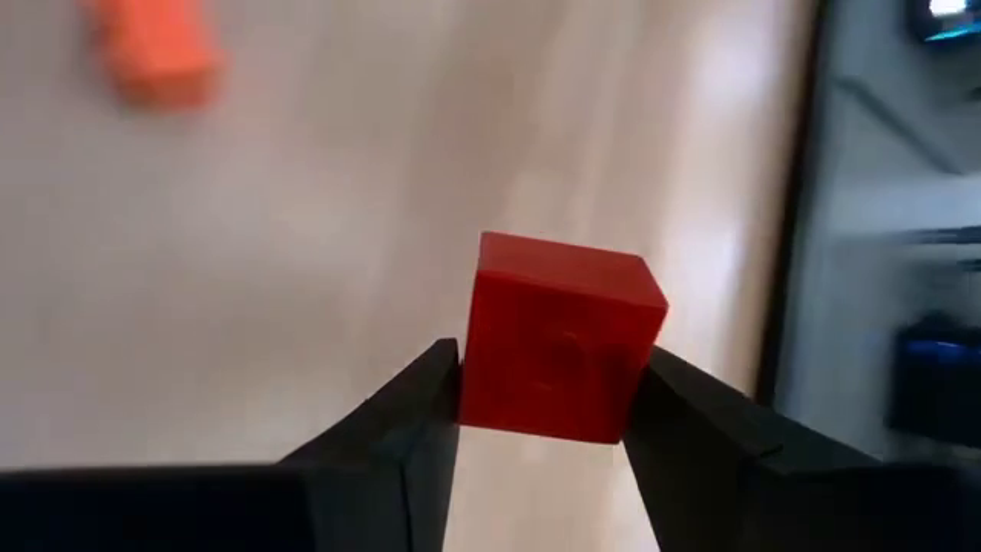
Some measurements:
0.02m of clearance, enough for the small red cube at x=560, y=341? No
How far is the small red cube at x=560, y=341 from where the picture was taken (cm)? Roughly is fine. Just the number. 9
